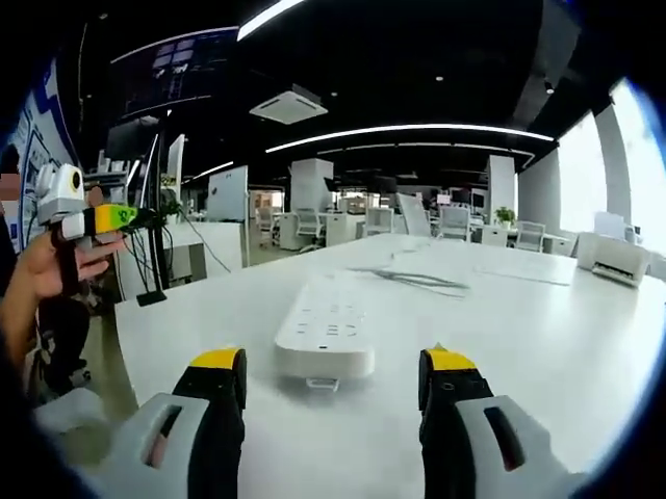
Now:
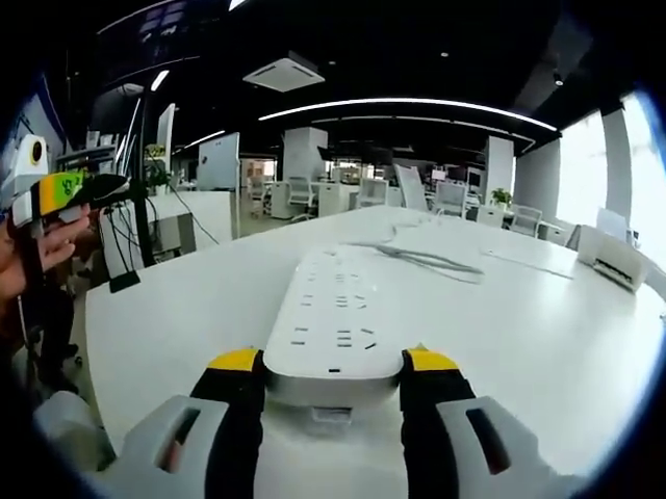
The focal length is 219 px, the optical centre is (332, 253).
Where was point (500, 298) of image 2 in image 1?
[483, 308]
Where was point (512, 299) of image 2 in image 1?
[496, 309]
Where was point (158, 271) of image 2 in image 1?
[179, 292]
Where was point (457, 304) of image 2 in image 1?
[439, 314]
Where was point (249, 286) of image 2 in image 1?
[260, 304]
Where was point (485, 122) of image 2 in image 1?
[484, 141]
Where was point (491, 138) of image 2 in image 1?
[492, 157]
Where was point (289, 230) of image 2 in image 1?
[296, 259]
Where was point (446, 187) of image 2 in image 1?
[450, 211]
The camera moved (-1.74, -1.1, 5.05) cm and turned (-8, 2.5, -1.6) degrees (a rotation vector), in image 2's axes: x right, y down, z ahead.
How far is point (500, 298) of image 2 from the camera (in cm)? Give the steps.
In image 1: (483, 308)
Lens distortion: too large to triangulate
Estimated depth ≈ 22.8 cm
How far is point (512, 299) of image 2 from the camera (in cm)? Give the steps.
In image 1: (496, 309)
Lens distortion: too large to triangulate
Estimated depth ≈ 22.3 cm
